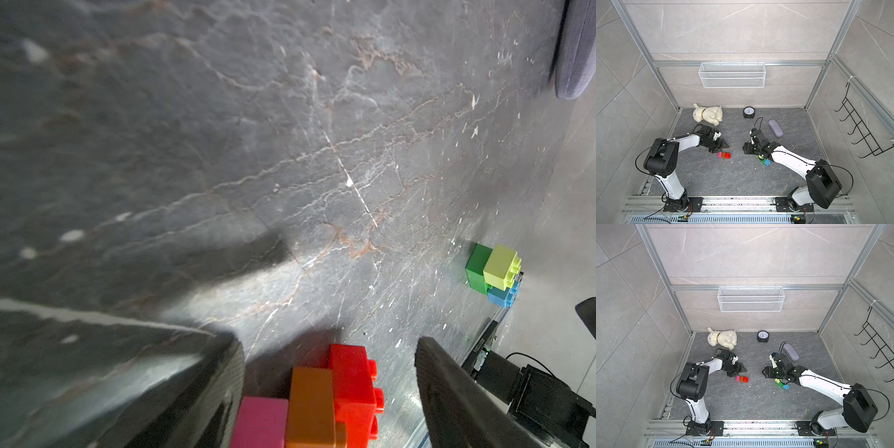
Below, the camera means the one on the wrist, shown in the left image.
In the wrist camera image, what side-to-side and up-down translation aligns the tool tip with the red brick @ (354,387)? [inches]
Right by 0.5 inches, then down by 1.2 inches
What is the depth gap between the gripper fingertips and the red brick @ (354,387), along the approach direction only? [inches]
0.3 inches
